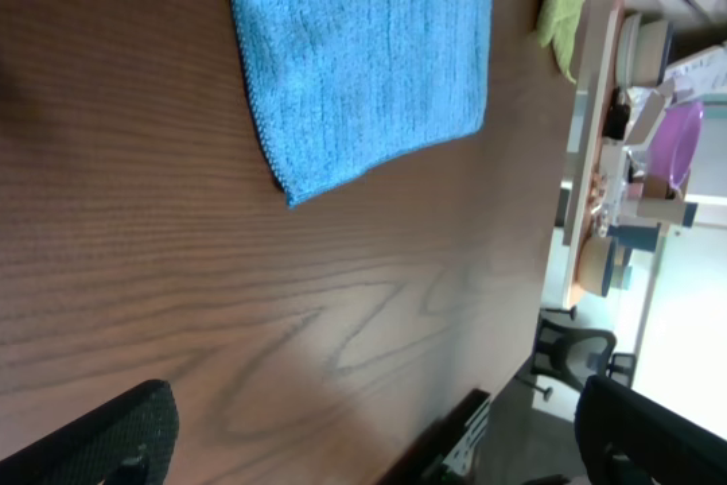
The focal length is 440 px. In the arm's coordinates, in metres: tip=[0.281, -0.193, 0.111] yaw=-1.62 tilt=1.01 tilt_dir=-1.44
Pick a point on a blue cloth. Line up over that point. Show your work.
Blue cloth: at (366, 68)
Where the gripper would land: (83, 278)
Offset right in the image ≈ 0.177 m
Offset up in the image ≈ 0.084 m
Image right, in the arm's axes = (cos(yaw), sin(yaw)) = (cos(-1.62), sin(-1.62)) = (-0.049, -0.999)
Image up, in the arm's axes = (-sin(yaw), cos(yaw)) = (0.999, -0.049)
Move = offset right · image right + offset up · image up = 0.177 · (-0.049, -0.999) + 0.084 · (0.999, -0.049) = (0.075, -0.181) m
Target = tip + move = (0.281, -0.193) + (0.075, -0.181) = (0.356, -0.374) m
Distance to move = √(0.075² + (-0.181)²) = 0.196 m
Lined up to begin with (within 0.02 m)? 0.196 ≥ 0.02, so no
